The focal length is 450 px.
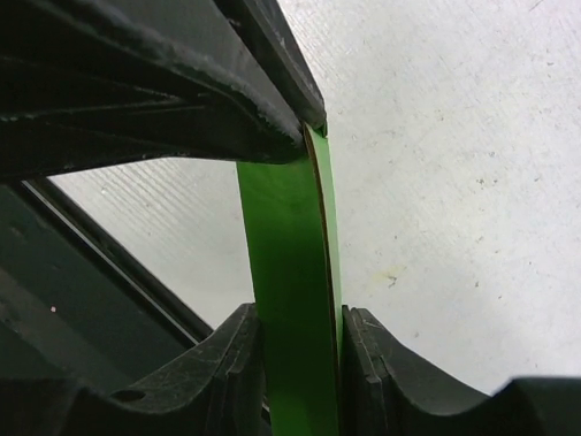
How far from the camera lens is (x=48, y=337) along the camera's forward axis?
10.78 inches

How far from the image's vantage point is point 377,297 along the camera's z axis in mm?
296

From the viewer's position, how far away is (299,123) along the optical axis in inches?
3.63

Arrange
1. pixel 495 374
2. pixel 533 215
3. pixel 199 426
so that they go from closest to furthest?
pixel 199 426 → pixel 533 215 → pixel 495 374

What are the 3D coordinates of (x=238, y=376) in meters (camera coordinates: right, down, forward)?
(-0.010, 0.031, 0.087)

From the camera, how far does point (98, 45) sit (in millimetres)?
41

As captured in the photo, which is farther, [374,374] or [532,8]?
[532,8]

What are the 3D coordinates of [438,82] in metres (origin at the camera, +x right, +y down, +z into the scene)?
(0.088, -0.080, 0.266)

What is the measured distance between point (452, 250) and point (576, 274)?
0.329 feet

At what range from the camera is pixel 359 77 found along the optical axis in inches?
10.22

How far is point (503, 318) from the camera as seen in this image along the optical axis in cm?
31.3

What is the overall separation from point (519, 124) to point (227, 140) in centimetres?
25.8

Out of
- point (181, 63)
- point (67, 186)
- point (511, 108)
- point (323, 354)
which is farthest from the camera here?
point (511, 108)

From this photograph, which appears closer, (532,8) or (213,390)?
(213,390)

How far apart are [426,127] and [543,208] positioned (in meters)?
0.103

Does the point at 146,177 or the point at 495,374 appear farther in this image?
the point at 495,374

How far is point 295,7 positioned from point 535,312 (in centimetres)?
26.0

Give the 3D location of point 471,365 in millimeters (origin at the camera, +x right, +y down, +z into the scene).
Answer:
(131, 107, 320)

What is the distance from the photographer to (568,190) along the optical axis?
0.294 meters

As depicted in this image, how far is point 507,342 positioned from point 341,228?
156 millimetres

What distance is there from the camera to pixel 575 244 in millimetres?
306

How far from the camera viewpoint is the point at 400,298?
29.9 centimetres

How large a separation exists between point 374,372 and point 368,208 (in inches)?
7.90
